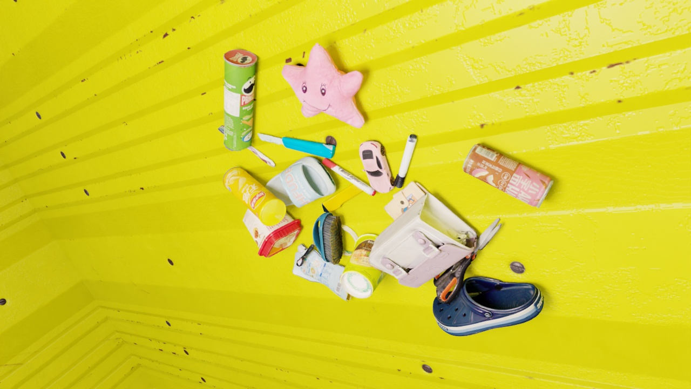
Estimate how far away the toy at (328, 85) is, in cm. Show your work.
Edges: (284, 66), (362, 125)
Actual size parallel to the image plane ~ 19.6 cm
Apparent size = sqrt((362 - 284)**2 + (125 - 66)**2) = 98 px
Focal length ~ 500 px
Depth = focal length * actual size / apparent size = 500 * 19.6 / 98 = 100.0 cm
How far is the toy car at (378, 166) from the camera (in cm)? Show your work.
Edges: (369, 140), (383, 193)
Actual size parallel to the image plane ~ 11.4 cm
Apparent size = sqrt((383 - 369)**2 + (193 - 140)**2) = 55 px
Depth = focal length * actual size / apparent size = 500 * 11.4 / 55 = 103.6 cm
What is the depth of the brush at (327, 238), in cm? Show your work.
Edges: (326, 212), (330, 262)
Actual size parallel to the image plane ~ 12.2 cm
Apparent size = sqrt((330 - 326)**2 + (262 - 212)**2) = 50 px
Depth = focal length * actual size / apparent size = 500 * 12.2 / 50 = 122.0 cm
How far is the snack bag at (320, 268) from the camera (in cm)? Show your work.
Edges: (293, 267), (350, 297)
Actual size parallel to the image plane ~ 17.2 cm
Apparent size = sqrt((350 - 293)**2 + (297 - 267)**2) = 64 px
Depth = focal length * actual size / apparent size = 500 * 17.2 / 64 = 134.4 cm
